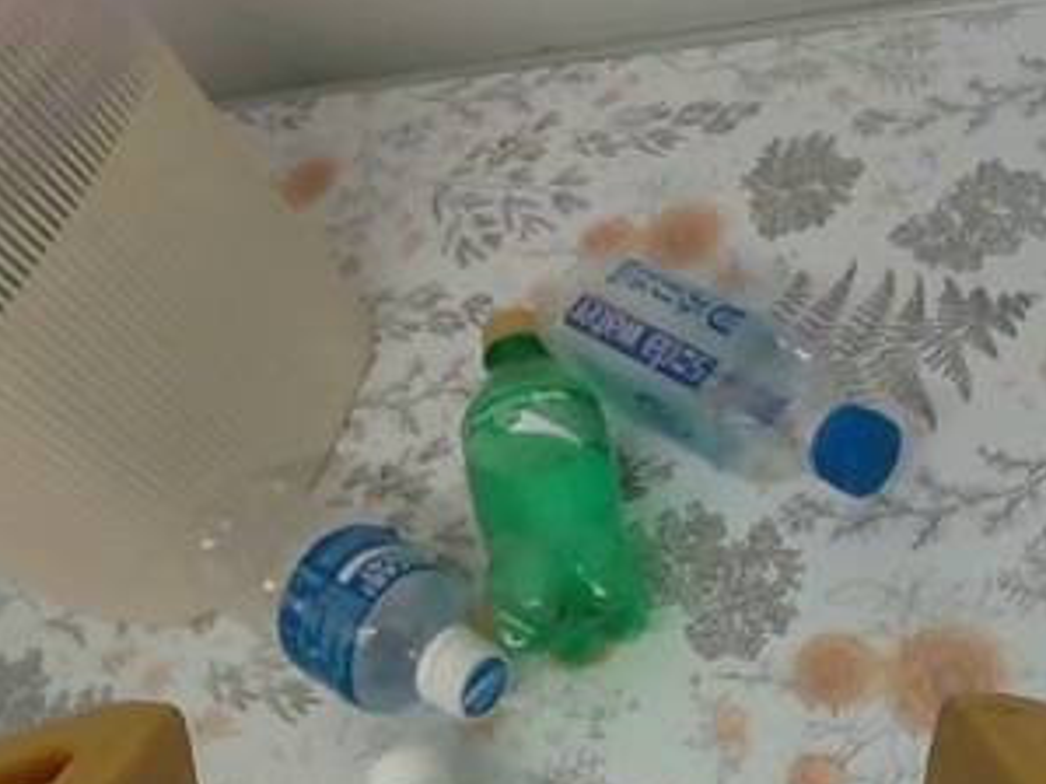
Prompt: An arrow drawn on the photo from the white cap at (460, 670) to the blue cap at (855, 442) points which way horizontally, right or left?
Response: right

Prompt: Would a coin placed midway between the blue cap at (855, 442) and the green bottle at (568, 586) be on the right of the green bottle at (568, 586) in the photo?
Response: yes

